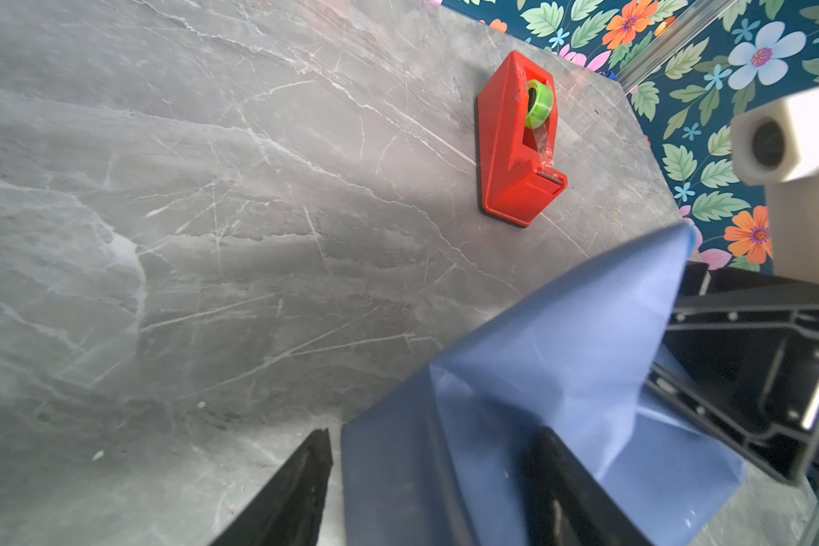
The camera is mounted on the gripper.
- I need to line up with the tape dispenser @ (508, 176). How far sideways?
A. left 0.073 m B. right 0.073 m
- B.
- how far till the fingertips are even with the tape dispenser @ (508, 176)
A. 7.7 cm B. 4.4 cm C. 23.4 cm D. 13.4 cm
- C.
